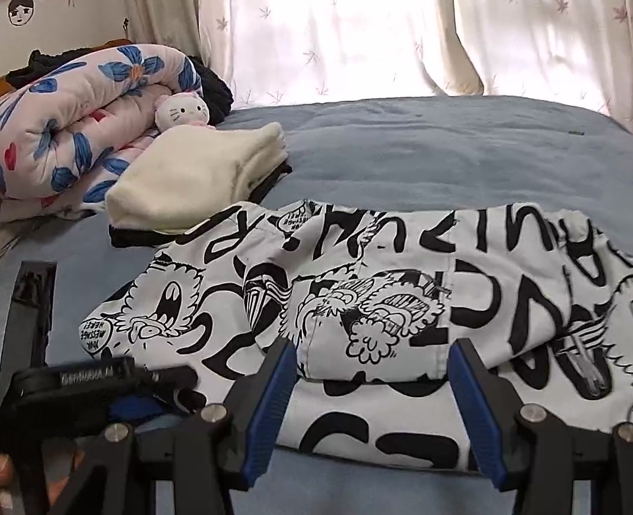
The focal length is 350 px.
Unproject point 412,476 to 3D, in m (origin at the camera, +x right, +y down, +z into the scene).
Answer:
(0.057, 0.144, 0.190)

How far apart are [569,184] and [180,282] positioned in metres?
0.611

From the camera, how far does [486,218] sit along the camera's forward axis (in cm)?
33.8

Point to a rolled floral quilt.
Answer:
(70, 118)

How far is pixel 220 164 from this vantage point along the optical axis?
548 millimetres

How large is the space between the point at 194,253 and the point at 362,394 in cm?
27.7

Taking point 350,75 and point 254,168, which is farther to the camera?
point 350,75

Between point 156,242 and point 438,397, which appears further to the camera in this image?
point 156,242

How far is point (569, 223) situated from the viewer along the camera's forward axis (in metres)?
0.317

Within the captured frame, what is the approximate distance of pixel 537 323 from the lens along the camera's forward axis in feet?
0.713

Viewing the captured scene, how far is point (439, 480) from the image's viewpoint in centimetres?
18.2

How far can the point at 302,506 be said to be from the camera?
184mm

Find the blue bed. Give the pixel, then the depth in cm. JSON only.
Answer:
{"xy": [428, 157], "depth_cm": 61.0}

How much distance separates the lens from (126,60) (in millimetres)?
733

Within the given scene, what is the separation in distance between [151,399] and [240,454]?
0.230 meters

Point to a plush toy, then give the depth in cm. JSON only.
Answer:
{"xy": [181, 109], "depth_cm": 91.9}

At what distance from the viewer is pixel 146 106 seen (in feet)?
2.916

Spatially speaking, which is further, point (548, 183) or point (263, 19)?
point (263, 19)

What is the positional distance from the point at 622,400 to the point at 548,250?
161 millimetres

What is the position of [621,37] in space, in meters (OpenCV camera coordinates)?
(1.013, -0.786, 0.662)
